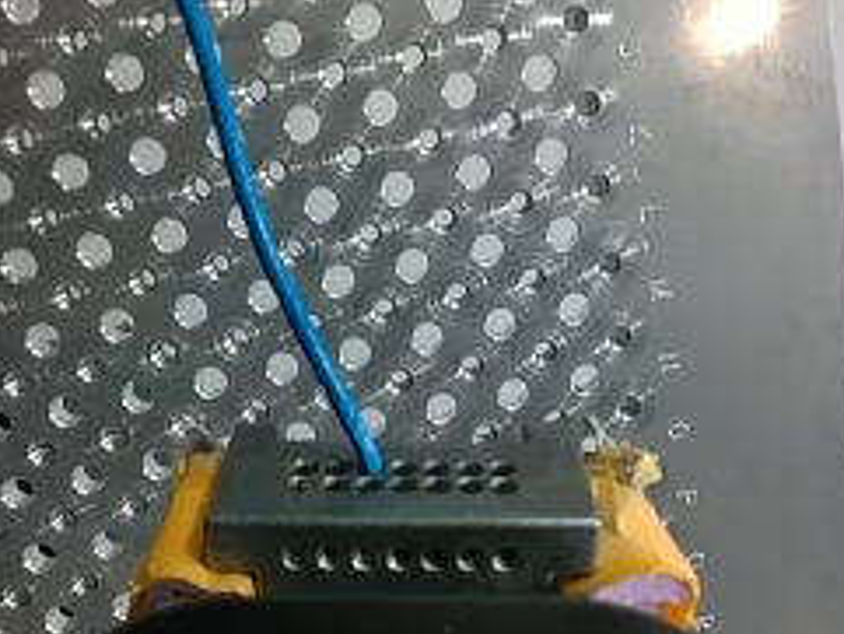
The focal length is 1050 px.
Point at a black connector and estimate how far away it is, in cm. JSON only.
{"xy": [397, 527], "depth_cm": 10.9}
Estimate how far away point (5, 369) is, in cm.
29.0
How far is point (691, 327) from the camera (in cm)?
31.0
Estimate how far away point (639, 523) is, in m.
0.118
